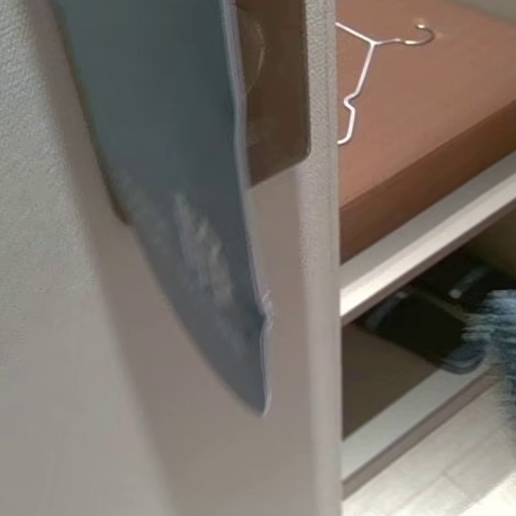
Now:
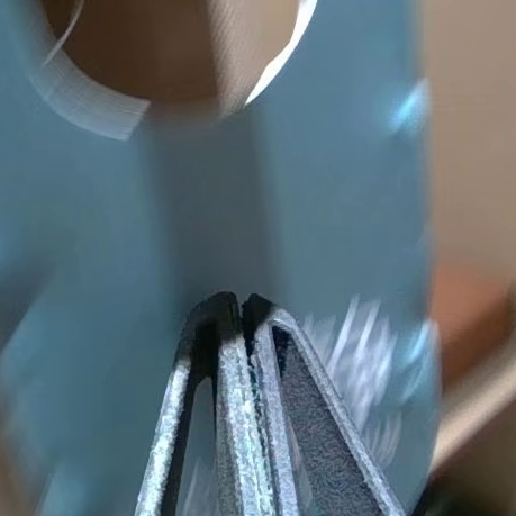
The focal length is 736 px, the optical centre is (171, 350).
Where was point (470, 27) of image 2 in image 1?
out of view
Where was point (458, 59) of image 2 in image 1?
out of view
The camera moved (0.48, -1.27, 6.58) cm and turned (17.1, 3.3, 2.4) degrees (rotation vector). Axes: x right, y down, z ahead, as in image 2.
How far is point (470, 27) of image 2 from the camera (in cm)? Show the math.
Match in image 1: out of view, so can't triangulate
Depth ≈ 75.7 cm
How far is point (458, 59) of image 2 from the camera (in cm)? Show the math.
Match in image 1: out of view, so can't triangulate
Depth ≈ 78.1 cm
